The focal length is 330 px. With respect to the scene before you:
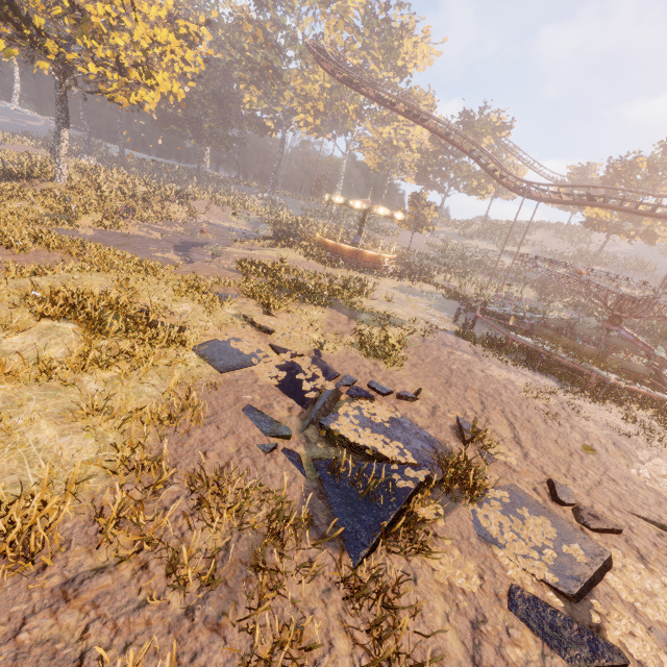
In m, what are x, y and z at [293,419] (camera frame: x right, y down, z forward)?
(-0.79, 1.70, 6.58)

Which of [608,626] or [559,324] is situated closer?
[608,626]

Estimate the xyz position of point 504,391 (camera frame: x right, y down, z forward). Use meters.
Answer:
(5.04, 1.70, 9.80)

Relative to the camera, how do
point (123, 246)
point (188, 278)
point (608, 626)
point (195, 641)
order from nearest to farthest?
point (195, 641) → point (608, 626) → point (188, 278) → point (123, 246)

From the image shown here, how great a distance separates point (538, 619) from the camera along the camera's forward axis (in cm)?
399

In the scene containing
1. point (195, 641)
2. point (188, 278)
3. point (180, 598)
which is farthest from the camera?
point (188, 278)

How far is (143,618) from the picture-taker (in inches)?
124

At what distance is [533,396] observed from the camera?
9906 mm

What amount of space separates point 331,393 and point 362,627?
426 centimetres

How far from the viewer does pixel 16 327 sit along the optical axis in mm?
6625

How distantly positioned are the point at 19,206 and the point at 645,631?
2661 cm

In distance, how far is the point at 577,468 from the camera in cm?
751

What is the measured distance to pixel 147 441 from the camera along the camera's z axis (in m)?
5.15

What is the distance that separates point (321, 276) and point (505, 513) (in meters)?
15.6

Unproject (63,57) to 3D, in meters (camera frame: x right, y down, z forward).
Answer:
(-14.95, -15.24, 18.44)

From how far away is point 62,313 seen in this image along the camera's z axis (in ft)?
23.2

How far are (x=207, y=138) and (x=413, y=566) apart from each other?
65.5 metres

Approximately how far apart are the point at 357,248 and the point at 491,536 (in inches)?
1023

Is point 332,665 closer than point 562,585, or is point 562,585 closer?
point 332,665

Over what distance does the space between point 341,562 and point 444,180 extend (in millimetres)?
70103

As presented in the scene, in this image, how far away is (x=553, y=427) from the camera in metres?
8.53

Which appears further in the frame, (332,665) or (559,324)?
(559,324)

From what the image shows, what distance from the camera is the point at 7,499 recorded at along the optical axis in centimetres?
358
